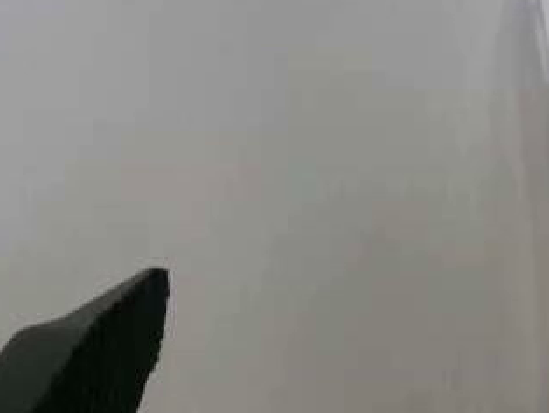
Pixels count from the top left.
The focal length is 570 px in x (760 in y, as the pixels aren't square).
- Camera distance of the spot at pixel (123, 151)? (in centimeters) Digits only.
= 36.1
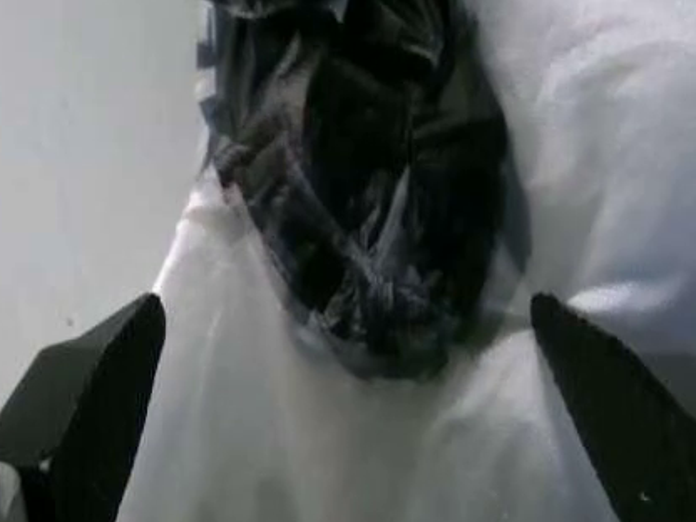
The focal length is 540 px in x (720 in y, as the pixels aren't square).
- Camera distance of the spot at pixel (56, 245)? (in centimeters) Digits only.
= 20.5
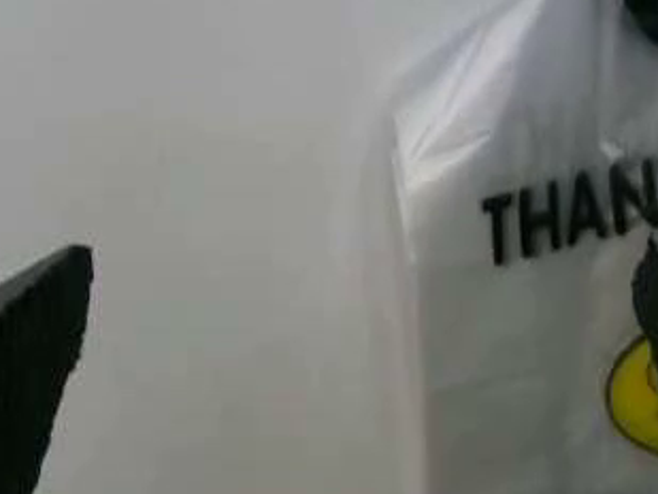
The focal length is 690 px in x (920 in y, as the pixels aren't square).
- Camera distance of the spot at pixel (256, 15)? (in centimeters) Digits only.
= 37.9
